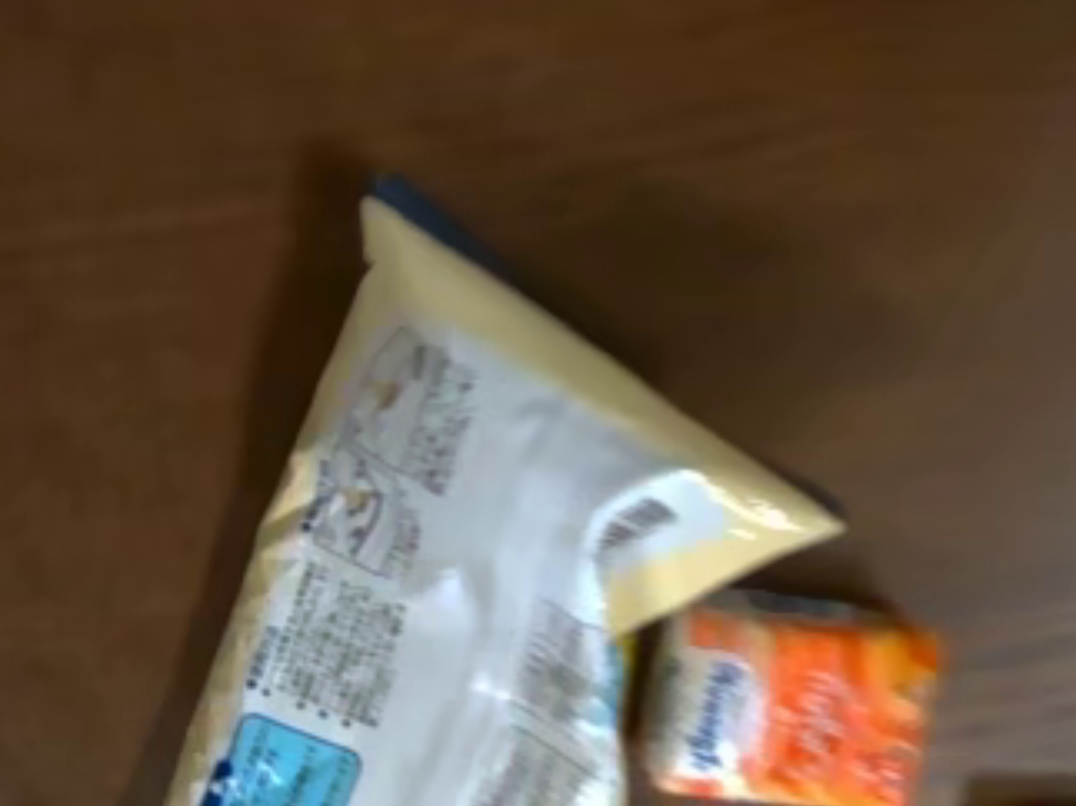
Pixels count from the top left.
- nearest pick (the orange carton at column 791, row 684, the barcode at column 651, row 514): barcode
- the orange carton at column 791, row 684 width, estimated (cm): 7.7
- d(the barcode at column 651, row 514, the orange carton at column 791, row 684) (cm): 7.3
